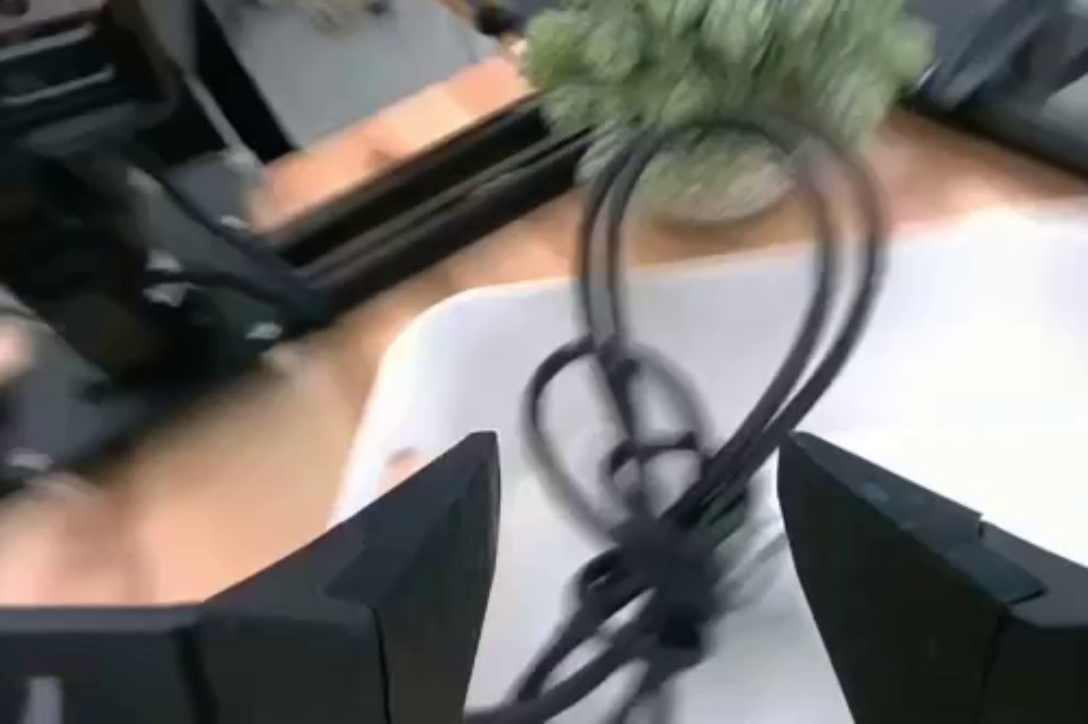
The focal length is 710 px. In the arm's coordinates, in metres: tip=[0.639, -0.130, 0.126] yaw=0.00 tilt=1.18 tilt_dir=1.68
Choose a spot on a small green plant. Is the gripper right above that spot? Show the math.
Small green plant: pixel (701, 27)
Spot straight below the gripper: (732, 701)
Offset right in the image ≈ 0.028 m (measured parallel to the ground, though from here the point appears left of the landing spot)
Offset up in the image ≈ 0.159 m
Image right, in the arm's axes = (cos(yaw), sin(yaw)) = (cos(0.00), sin(0.00)) = (1.000, 0.000)
Image up, in the arm's axes = (-sin(yaw), cos(yaw)) = (0.000, 1.000)
Move = offset right × image right + offset up × image up = 0.028 × (1.000, 0.000) + 0.159 × (0.000, 1.000) = (0.028, 0.159) m
Target = tip + move = (0.639, -0.130) + (0.028, 0.159) = (0.667, 0.029) m
Distance to move = √(0.028² + 0.159²) = 0.161 m
Lined up (within 0.02 m)? 0.161 ≥ 0.02, so no
